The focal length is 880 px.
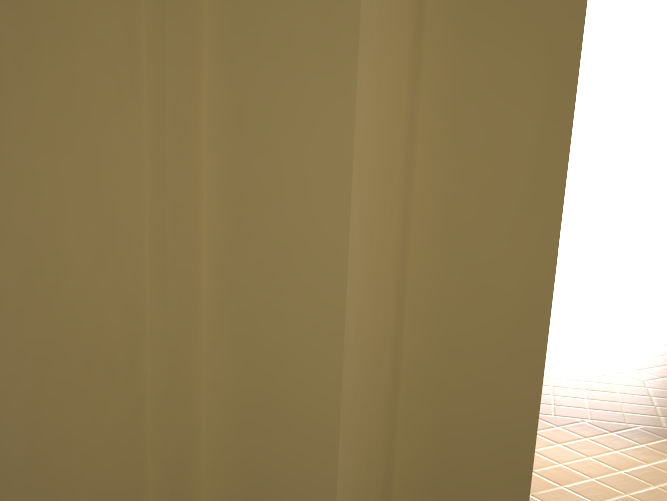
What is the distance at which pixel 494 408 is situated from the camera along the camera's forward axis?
278 centimetres

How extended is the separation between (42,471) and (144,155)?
0.60m

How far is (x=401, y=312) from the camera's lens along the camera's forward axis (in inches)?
106

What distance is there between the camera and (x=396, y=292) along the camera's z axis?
2536 mm

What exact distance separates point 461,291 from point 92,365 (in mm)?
1522

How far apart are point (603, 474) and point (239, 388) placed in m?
4.76

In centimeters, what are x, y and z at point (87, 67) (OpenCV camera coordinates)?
(-38, -28, 141)

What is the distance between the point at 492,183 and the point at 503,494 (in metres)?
1.01

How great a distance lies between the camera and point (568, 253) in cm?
1756

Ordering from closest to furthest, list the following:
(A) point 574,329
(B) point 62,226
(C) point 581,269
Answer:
(B) point 62,226 < (A) point 574,329 < (C) point 581,269

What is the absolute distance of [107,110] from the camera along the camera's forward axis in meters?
1.48

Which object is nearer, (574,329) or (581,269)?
(574,329)

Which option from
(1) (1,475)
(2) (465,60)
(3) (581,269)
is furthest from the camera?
(3) (581,269)

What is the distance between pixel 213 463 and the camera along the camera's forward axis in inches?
75.5

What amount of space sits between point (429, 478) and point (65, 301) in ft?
5.87

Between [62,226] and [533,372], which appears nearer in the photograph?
[62,226]

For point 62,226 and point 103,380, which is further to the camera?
point 103,380

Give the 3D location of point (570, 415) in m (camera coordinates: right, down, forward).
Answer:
(2.00, 1.38, 7.26)

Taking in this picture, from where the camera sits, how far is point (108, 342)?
1.52 m

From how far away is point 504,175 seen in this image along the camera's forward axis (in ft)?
8.80

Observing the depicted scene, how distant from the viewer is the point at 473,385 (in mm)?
2781

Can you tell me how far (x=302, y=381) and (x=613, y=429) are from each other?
5.72 metres

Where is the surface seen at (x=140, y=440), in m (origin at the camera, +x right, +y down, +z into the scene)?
(-0.37, 0.36, 1.67)
